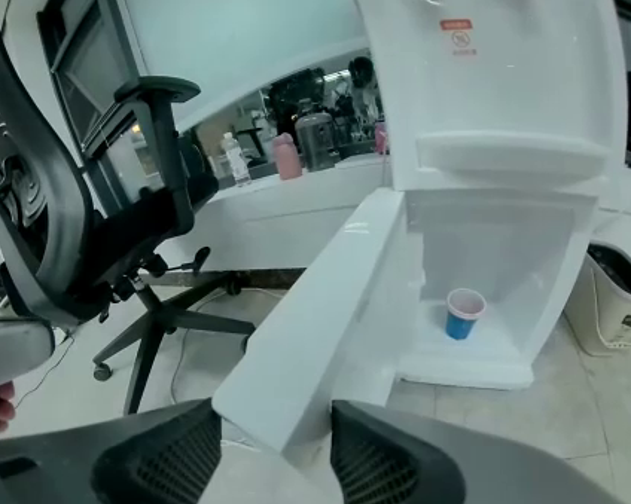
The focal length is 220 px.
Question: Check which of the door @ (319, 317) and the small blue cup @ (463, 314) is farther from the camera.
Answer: The small blue cup.

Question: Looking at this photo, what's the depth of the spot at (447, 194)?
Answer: 0.254 meters.

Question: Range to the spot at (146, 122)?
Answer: 0.372 meters.

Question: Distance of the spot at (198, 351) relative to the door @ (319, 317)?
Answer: 0.675 meters.

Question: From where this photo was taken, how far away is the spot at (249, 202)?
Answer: 0.691 meters.

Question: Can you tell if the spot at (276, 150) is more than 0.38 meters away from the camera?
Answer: Yes.

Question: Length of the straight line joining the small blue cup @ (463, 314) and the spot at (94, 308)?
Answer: 0.703 meters.

